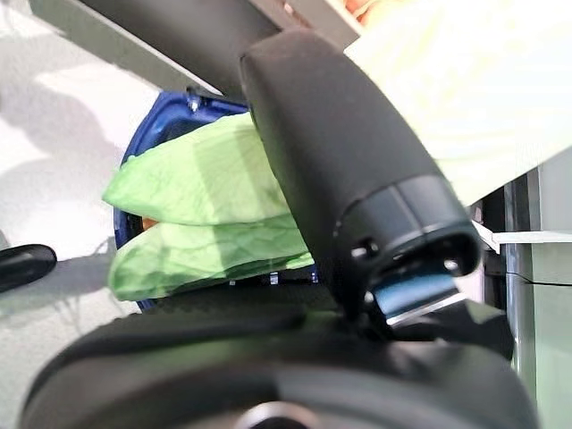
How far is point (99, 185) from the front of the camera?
0.416 m

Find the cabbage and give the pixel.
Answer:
(465,99)
